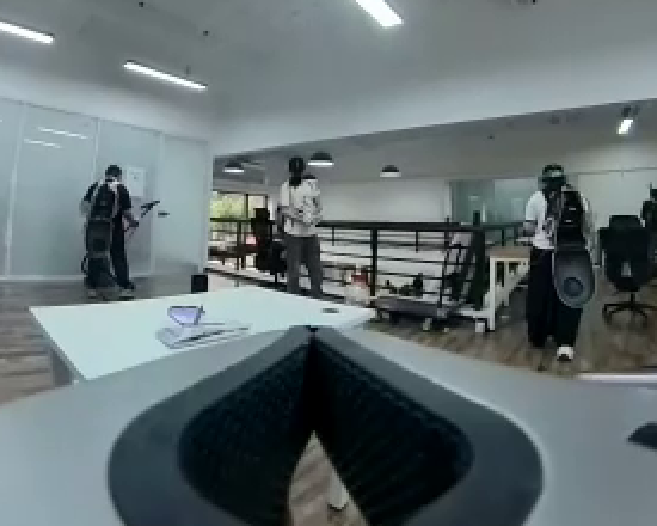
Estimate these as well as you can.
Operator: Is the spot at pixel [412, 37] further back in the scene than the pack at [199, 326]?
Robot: Yep.
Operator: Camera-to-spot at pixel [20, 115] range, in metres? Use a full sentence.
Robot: The camera is separated from the spot at pixel [20, 115] by 3.44 metres.
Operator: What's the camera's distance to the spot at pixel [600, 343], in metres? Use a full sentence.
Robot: The camera sees the spot at pixel [600, 343] at a depth of 2.77 metres.
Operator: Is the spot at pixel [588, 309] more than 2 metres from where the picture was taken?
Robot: Yep.
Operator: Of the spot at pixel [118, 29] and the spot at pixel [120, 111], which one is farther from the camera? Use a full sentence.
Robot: Between the spot at pixel [120, 111] and the spot at pixel [118, 29], the more distant from the lens is the spot at pixel [120, 111].
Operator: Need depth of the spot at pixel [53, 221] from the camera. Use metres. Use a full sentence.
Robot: Along the camera's viewing axis, the spot at pixel [53, 221] is 4.09 metres out.
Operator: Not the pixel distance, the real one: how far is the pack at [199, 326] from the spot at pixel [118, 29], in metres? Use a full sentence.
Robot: The pack at [199, 326] and the spot at pixel [118, 29] sit about 5.10 metres from each other.
